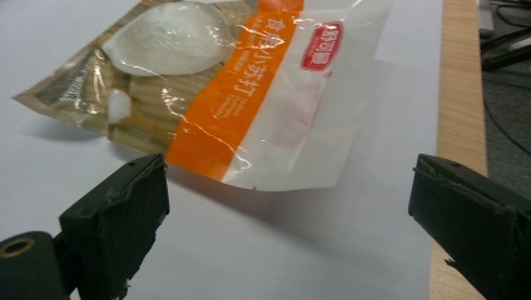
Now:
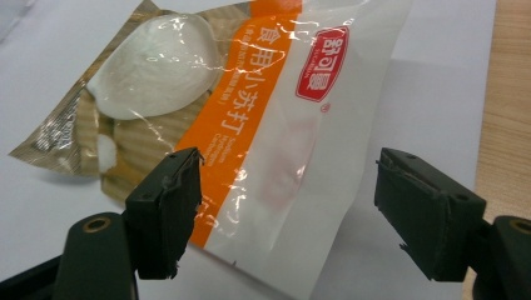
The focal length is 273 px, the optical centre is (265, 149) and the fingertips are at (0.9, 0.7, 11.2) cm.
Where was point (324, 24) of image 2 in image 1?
[322, 20]
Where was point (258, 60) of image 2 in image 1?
[266, 43]
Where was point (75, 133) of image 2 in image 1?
[85, 88]
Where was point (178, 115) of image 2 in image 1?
[194, 77]
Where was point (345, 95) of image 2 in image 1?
[343, 66]
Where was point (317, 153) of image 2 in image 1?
[323, 106]
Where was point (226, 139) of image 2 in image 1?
[238, 99]
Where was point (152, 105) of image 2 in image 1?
[168, 67]
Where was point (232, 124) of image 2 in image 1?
[243, 88]
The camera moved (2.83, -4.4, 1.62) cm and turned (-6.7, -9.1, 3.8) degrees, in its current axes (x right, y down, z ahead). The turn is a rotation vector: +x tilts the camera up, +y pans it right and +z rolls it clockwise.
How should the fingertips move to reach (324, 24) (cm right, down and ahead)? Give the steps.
Same point in image 1: (322, 20)
Lens distortion: small
Without the rotation = (322, 20) rotated by (6.7, 9.1, -3.8) degrees = (364, -35)
Disparity in y = -35 − 24 = -59 px
Pixels from centre = -35 − 149 = -184 px
Depth = (focal length × move down − pixels from centre × move ahead) / disparity = (273 × (-4.4) − (-184) × 1.62) / (-59) = (-1201.2 − (-298.08)) / (-59) = -903.12 / (-59) = 15.3 cm
Right of the camera = (x − centre x) × depth / focal length = (324 − 265) × 15.3 / 273 = 3.3 cm
Down from the camera = (y − centre y) × depth / focal length = (24 − 149) × 15.3 / 273 = -7.0 cm
From the fingertips = (right, down, depth) − fingertips = (3.3, -7.0, 15.3) − (0.9, 0.7, 11.2) = (2.4, -7.7, 4.1) cm
Would closing now pinch that exact spot? no
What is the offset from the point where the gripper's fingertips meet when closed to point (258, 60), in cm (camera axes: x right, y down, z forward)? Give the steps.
Same point in image 1: (266, 43)
Lens distortion: small
Without the rotation = (266, 43) rotated by (6.7, 9.1, -3.8) degrees = (302, 1)
Disparity in y = 1 − 60 = -59 px
Pixels from centre = 1 − 149 = -148 px
Depth = (focal length × move down − pixels from centre × move ahead) / disparity = (273 × (-4.4) − (-148) × 1.62) / (-59) = (-1201.2 − (-239.76)) / (-59) = -961.44 / (-59) = 16.3 cm
Right of the camera = (x − centre x) × depth / focal length = (258 − 265) × 16.3 / 273 = -0.4 cm
Down from the camera = (y − centre y) × depth / focal length = (60 − 149) × 16.3 / 273 = -5.3 cm
From the fingertips = (right, down, depth) − fingertips = (-0.4, -5.3, 16.3) − (0.9, 0.7, 11.2) = (-1.3, -6.0, 5.1) cm
Would closing now pinch that exact spot? no
